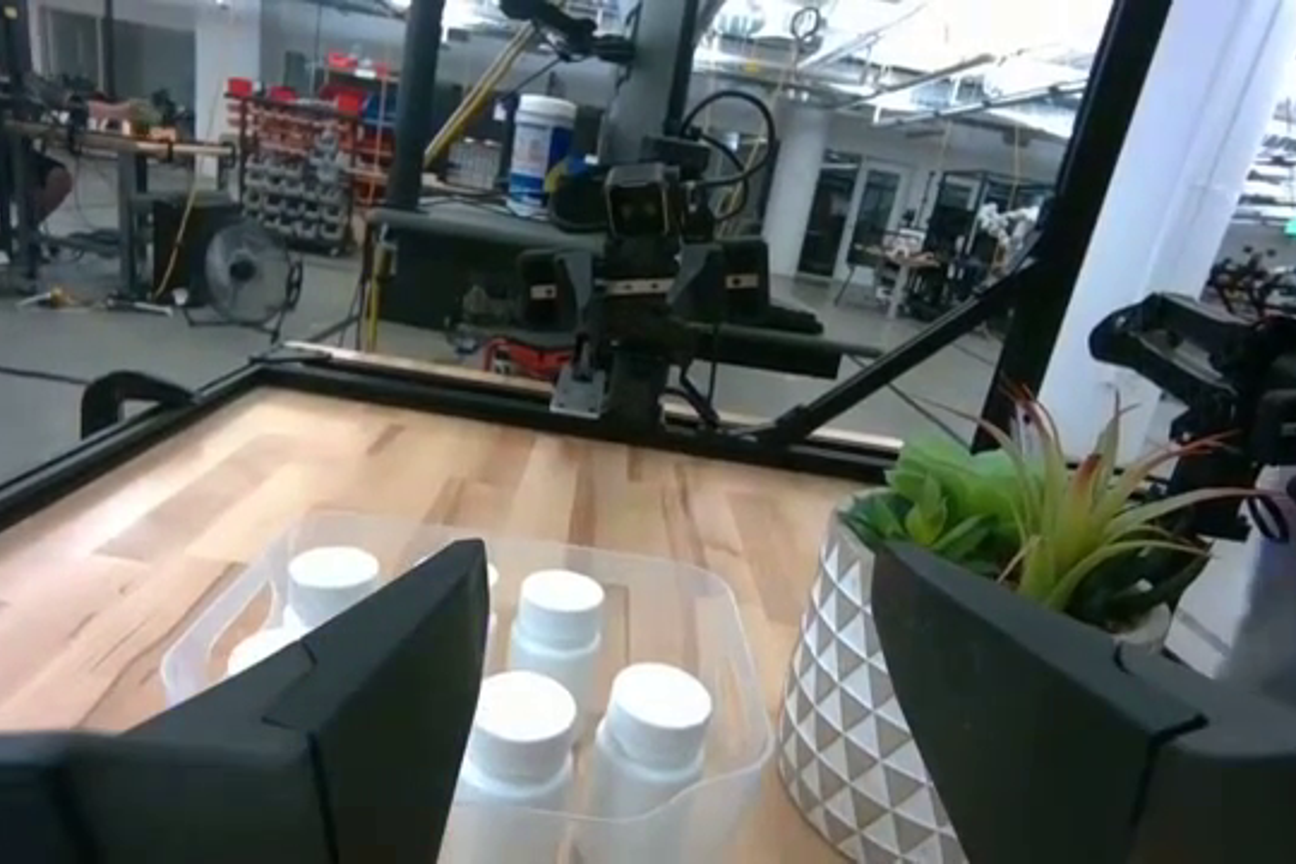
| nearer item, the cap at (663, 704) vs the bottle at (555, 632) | cap |
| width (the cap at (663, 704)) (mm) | 35 |
